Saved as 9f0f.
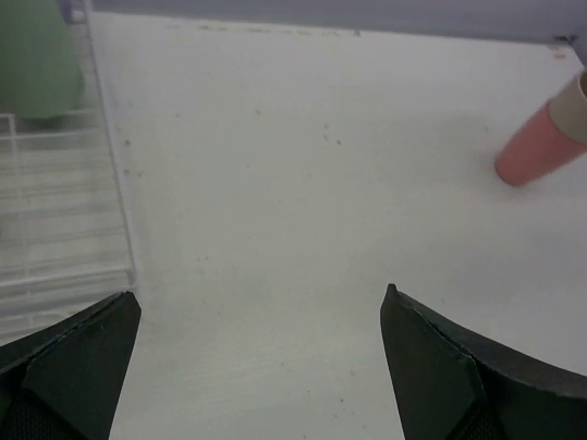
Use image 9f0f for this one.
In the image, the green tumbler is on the left.
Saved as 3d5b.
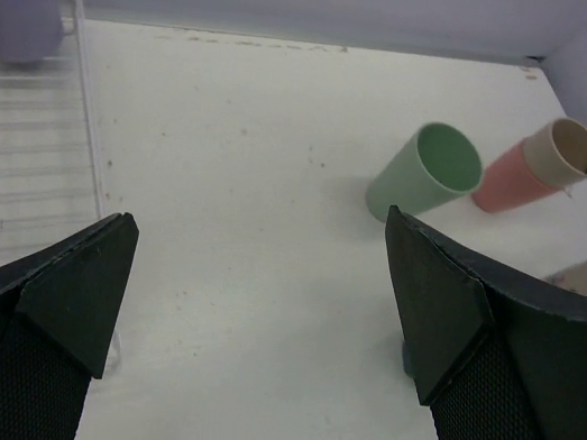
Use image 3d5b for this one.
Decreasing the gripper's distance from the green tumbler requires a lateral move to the right.
